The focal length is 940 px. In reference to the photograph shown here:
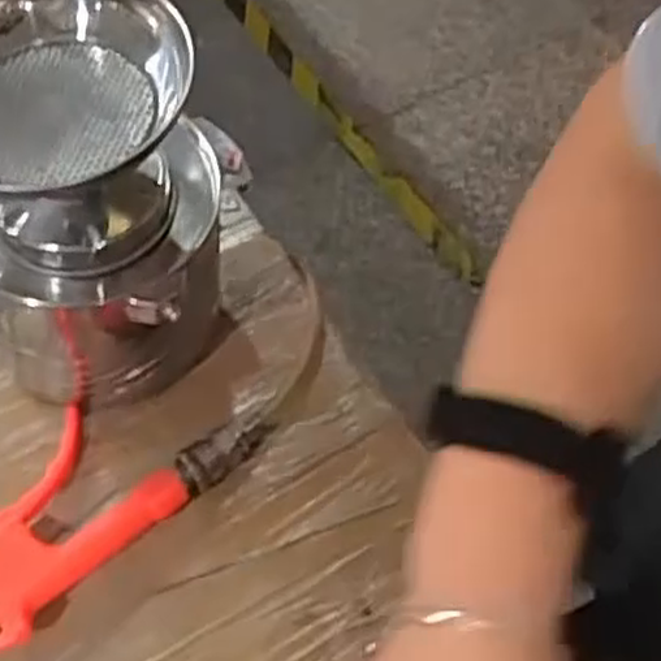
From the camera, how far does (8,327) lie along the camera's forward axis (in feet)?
1.507

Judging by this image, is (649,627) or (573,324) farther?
(649,627)

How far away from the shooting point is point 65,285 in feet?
1.463

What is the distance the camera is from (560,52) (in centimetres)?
186.3

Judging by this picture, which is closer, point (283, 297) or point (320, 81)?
point (283, 297)

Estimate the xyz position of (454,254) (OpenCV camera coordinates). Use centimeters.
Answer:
(19.9, -12.6, 152.6)

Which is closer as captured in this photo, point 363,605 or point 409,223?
point 363,605

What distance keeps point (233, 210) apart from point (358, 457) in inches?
7.35

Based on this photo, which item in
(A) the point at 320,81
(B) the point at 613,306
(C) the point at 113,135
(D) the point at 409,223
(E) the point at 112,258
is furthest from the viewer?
(A) the point at 320,81

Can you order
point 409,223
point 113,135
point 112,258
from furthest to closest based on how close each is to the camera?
point 409,223 > point 112,258 > point 113,135

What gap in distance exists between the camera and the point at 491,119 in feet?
5.670

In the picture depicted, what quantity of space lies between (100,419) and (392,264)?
1021 mm

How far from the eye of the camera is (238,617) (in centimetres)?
47.1

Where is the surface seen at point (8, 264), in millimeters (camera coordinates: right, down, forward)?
(-155, -32, 441)

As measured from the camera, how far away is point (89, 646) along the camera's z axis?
1.498 ft

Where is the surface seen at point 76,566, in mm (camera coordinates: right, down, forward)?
(-124, 114, 459)

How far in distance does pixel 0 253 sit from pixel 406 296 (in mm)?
1065

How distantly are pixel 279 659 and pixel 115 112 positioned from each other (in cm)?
27.1

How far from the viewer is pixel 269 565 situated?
48.6cm

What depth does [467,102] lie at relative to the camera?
1.742 metres

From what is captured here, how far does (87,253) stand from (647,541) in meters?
0.386

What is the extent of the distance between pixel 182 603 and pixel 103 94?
25.0 cm

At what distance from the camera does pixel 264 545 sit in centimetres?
49.2
